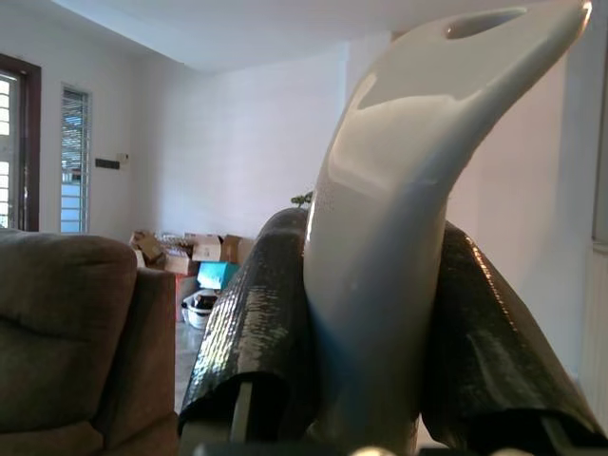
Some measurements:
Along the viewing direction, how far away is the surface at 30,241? Looks like 0.933 metres.
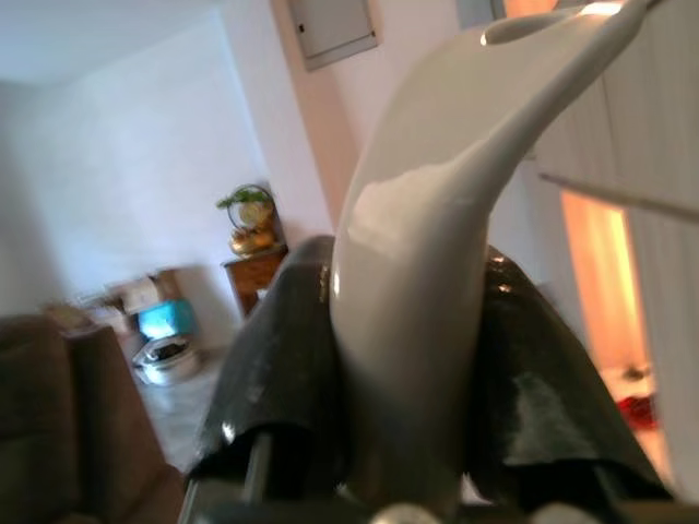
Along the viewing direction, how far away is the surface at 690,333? Looks like 0.847 metres.
